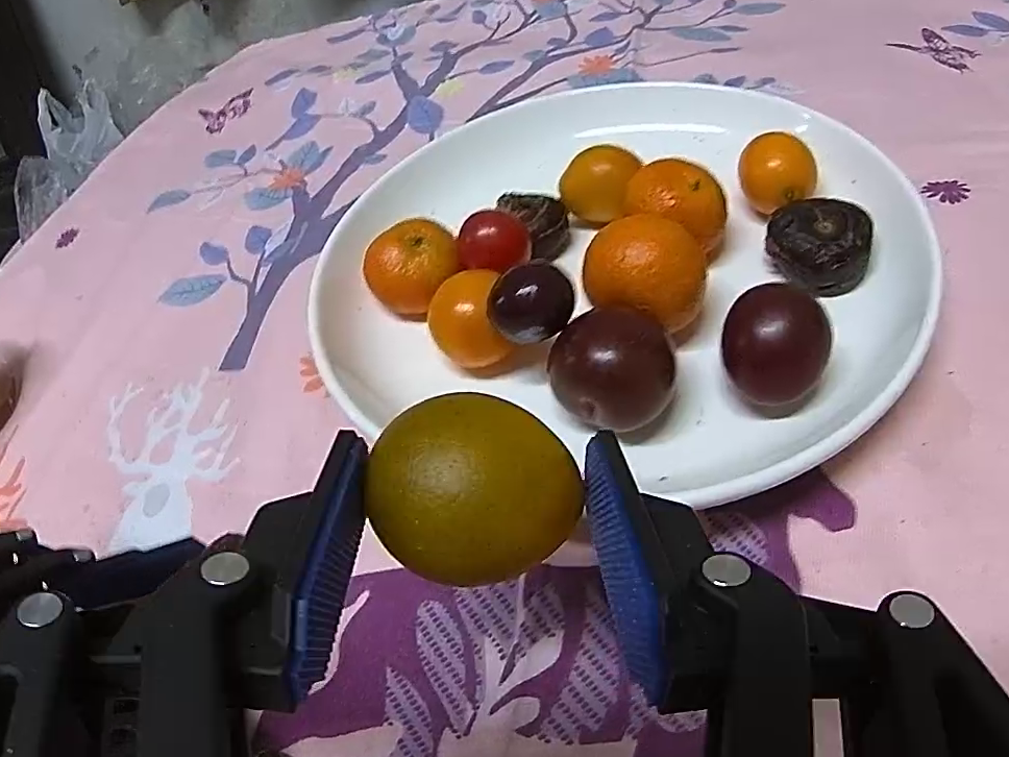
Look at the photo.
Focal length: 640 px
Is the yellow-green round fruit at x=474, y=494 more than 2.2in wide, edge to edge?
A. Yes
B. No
B
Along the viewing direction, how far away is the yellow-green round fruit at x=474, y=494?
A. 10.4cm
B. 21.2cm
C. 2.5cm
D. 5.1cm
A
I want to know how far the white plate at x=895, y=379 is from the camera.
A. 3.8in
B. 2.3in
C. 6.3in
C
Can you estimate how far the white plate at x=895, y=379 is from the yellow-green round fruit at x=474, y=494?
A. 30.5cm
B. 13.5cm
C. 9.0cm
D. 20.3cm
B
